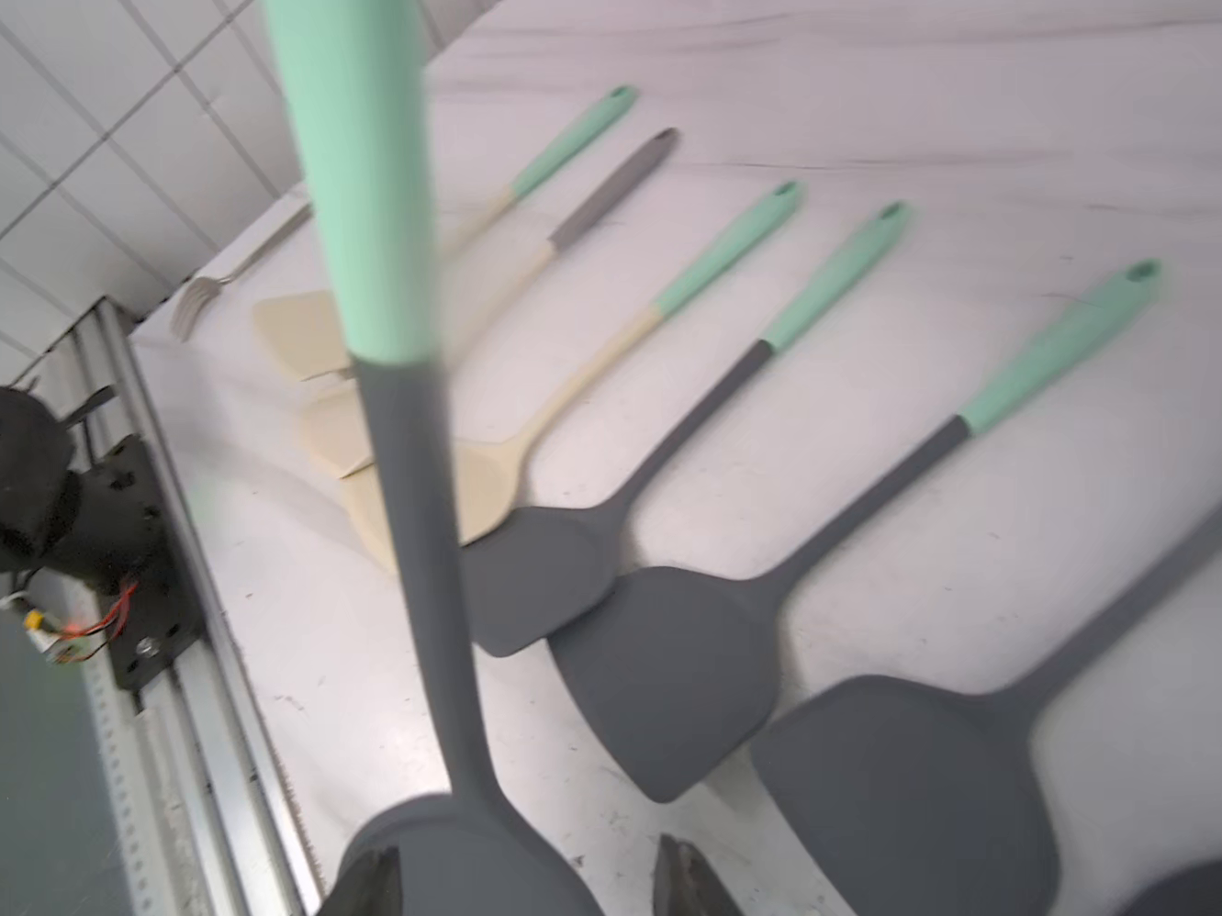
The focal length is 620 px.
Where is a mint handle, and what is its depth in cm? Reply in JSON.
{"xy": [1099, 316], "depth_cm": 27.8}
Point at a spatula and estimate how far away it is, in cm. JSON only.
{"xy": [897, 771], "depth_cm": 23.5}
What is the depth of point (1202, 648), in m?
0.228
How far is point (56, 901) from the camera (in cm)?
36.8
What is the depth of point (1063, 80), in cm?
33.1
